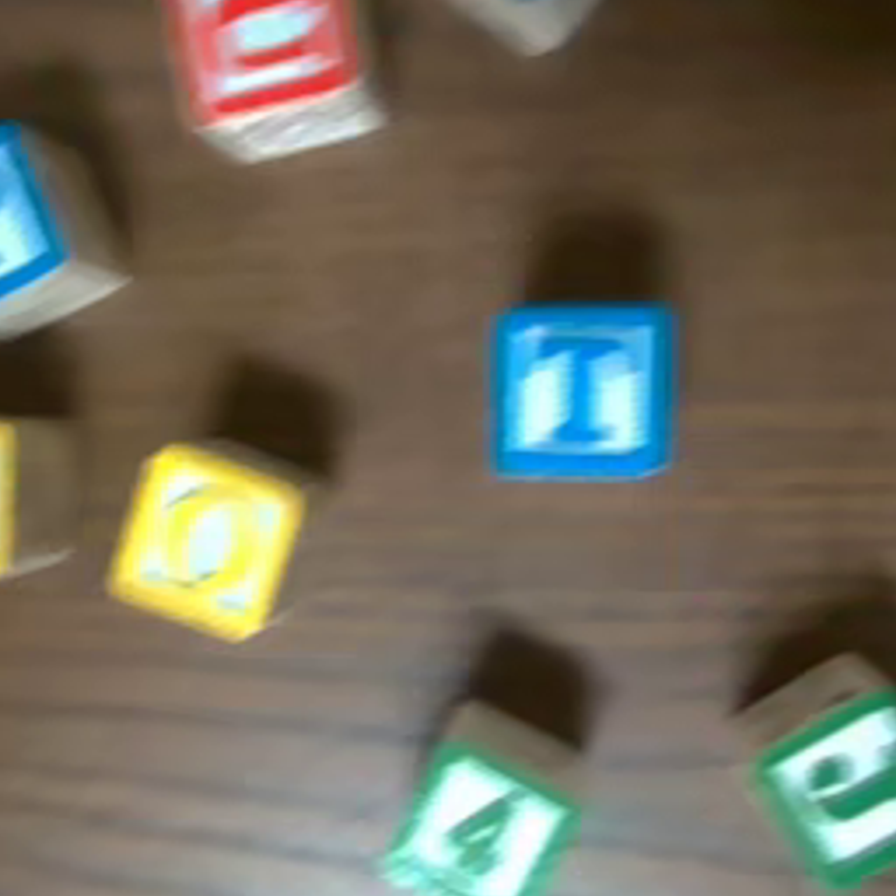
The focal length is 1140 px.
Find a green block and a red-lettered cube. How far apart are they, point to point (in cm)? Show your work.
Green block: at (855, 785), depth ~ 20.8 cm
Red-lettered cube: at (264, 8), depth ~ 20.6 cm
Offset across the image ~ 17.8 cm
Depth offset = 20.8 - 20.6 = 0.2 cm
Straight-line distance = sqrt(offset across the image**2 + depth offset**2) = sqrt(17.8**2 + 0.2**2) = 17.8 cm
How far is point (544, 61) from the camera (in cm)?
23.0
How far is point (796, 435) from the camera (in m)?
0.23
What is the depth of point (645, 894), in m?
0.25
